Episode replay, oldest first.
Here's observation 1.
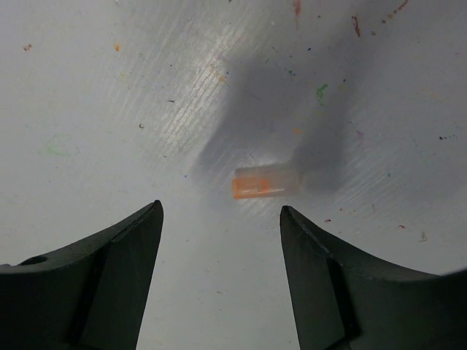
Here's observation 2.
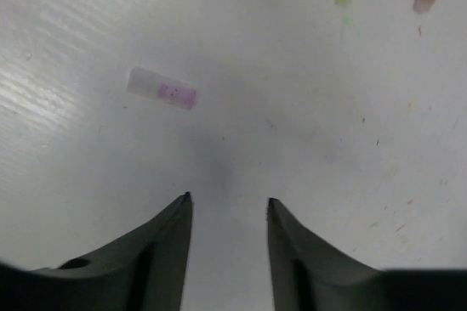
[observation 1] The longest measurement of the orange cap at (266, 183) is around 42 millimetres.
